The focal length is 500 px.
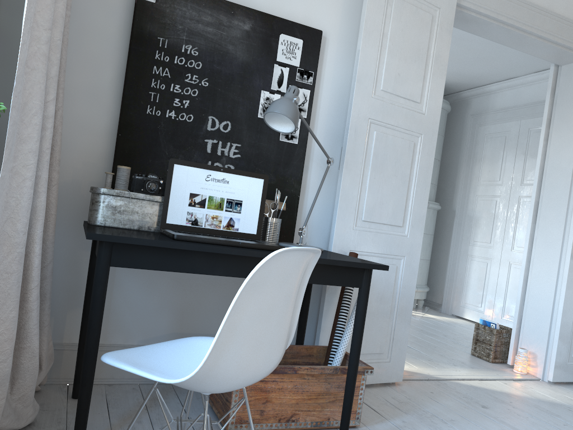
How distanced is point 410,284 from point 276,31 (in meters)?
1.60

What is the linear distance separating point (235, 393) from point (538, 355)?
8.55ft

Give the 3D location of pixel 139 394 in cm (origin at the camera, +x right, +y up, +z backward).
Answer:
(-67, -78, -227)

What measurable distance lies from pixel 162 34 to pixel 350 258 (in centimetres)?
136

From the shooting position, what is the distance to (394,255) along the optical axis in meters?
2.86

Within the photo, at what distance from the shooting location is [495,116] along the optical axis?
581 centimetres

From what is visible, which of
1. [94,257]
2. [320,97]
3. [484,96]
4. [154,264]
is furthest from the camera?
[484,96]

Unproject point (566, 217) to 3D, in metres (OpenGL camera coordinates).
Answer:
(1.99, 0.05, -3.54)

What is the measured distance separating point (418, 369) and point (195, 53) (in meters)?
2.43

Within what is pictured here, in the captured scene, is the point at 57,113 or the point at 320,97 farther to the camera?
the point at 320,97

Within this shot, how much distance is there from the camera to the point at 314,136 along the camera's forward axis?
7.84ft

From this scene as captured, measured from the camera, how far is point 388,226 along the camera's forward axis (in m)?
2.81

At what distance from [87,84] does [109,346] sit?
4.01 ft

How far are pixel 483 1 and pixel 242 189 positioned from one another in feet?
6.80

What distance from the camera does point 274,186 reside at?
259 cm

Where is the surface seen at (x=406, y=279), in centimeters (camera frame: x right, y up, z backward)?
(71, -33, -292)

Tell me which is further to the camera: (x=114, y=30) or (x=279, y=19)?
(x=279, y=19)

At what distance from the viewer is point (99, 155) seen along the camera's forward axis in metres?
2.30

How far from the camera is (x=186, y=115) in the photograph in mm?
2384

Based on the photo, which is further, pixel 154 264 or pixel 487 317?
pixel 487 317

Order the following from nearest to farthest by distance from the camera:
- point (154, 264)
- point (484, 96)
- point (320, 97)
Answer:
point (154, 264) → point (320, 97) → point (484, 96)

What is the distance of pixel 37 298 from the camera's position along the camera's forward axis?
161cm

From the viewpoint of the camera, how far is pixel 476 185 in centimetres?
596
